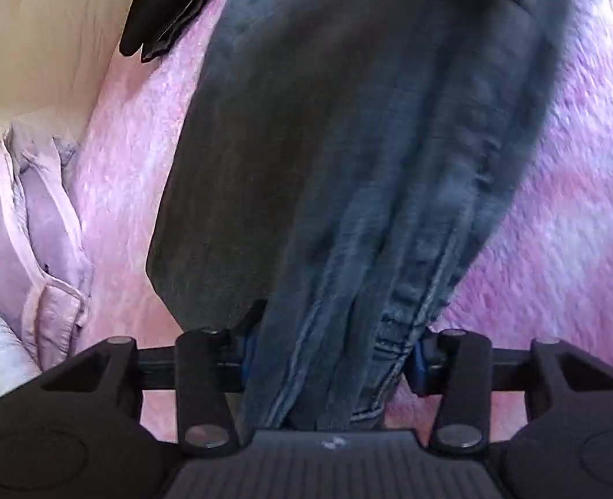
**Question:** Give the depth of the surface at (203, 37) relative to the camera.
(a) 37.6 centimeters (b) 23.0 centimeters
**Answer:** a

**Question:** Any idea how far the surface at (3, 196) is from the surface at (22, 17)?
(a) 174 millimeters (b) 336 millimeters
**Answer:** b

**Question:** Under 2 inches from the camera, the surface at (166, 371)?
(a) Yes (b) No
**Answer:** b

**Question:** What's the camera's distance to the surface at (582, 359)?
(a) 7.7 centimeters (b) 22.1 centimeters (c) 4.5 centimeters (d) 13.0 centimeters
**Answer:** a

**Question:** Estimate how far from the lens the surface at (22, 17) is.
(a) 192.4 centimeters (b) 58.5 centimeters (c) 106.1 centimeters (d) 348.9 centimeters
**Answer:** b

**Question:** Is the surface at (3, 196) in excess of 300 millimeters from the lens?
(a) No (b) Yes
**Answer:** b

